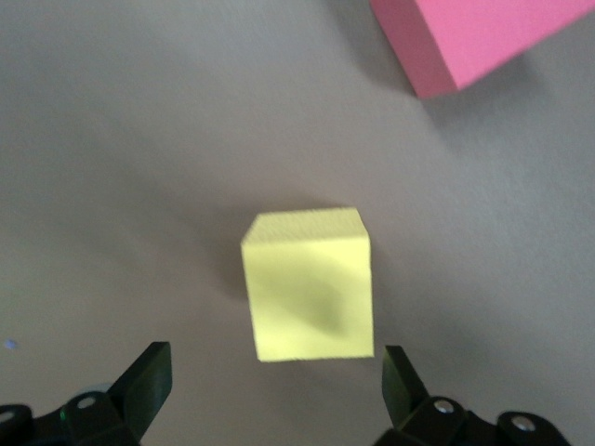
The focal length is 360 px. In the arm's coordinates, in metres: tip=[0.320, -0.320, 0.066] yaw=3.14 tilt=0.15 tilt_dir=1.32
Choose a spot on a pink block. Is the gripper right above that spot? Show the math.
Pink block: at (449, 42)
Going straight down, the gripper lands at: (280, 346)
Offset right in the picture ≈ 0.072 m
Offset up in the picture ≈ 0.136 m
Picture right, in the arm's axes = (cos(yaw), sin(yaw)) = (cos(3.14), sin(3.14)) = (-1.000, 0.002)
Picture up, in the arm's axes = (-sin(yaw), cos(yaw)) = (-0.002, -1.000)
Move = offset right · picture right + offset up · picture up = 0.072 · (-1.000, 0.002) + 0.136 · (-0.002, -1.000) = (-0.072, -0.136) m
Target = tip + move = (0.320, -0.320) + (-0.072, -0.136) = (0.248, -0.456) m
Length of the move = √((-0.072)² + (-0.136)²) = 0.154 m
Lined up (within 0.02 m)? 0.154 ≥ 0.02, so no
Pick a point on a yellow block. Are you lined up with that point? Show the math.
Yellow block: at (307, 257)
Going straight down, the gripper lands at: (280, 346)
Offset right in the picture ≈ 0.014 m
Offset up in the picture ≈ 0.046 m
Picture right, in the arm's axes = (cos(yaw), sin(yaw)) = (cos(3.14), sin(3.14)) = (-1.000, 0.002)
Picture up, in the arm's axes = (-sin(yaw), cos(yaw)) = (-0.002, -1.000)
Move = offset right · picture right + offset up · picture up = 0.014 · (-1.000, 0.002) + 0.046 · (-0.002, -1.000) = (-0.014, -0.046) m
Target = tip + move = (0.320, -0.320) + (-0.014, -0.046) = (0.306, -0.366) m
Length of the move = √((-0.014)² + (-0.046)²) = 0.048 m
Lined up (within 0.02 m)? 0.048 ≥ 0.02, so no
